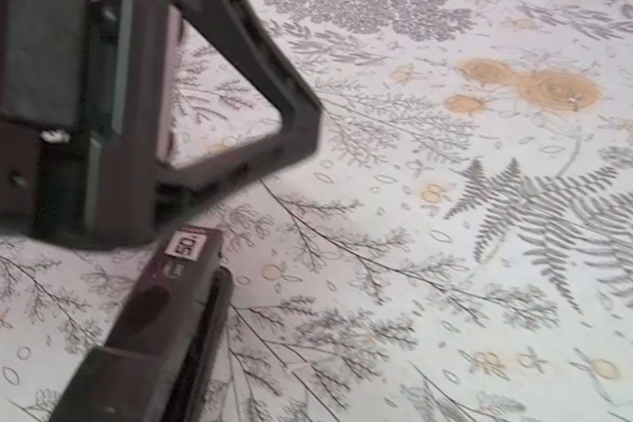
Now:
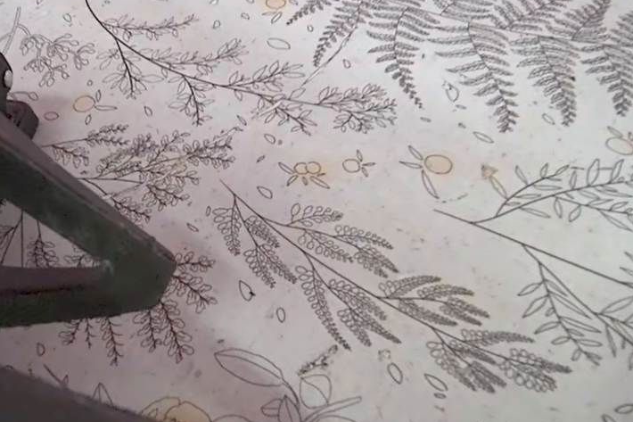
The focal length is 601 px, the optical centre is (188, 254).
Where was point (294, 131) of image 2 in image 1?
[468, 322]
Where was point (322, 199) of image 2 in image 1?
[505, 390]
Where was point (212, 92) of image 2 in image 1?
[387, 275]
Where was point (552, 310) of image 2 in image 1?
out of view
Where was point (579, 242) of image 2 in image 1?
out of view
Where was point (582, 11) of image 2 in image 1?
out of view
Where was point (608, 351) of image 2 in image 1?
out of view
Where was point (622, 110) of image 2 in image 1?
out of view
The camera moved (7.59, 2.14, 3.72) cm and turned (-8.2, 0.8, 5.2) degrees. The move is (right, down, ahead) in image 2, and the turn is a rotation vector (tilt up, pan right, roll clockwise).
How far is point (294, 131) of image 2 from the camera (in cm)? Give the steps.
Same point in image 1: (468, 322)
Lens distortion: small, but non-square pixels can throw off triangulation
Estimated depth: about 21.6 cm
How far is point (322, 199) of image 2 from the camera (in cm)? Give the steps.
Same point in image 1: (505, 390)
Lens distortion: small, but non-square pixels can throw off triangulation
Estimated depth: about 19.7 cm
